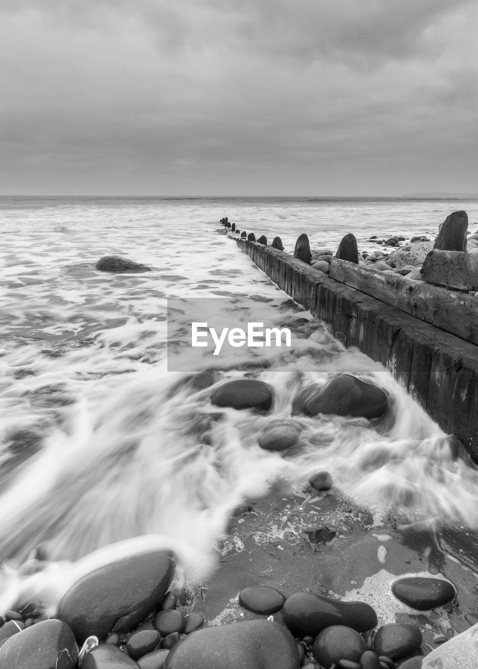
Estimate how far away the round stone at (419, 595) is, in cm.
134.3
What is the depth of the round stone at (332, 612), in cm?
125.1
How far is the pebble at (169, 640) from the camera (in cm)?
123.3
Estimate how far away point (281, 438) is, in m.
2.35
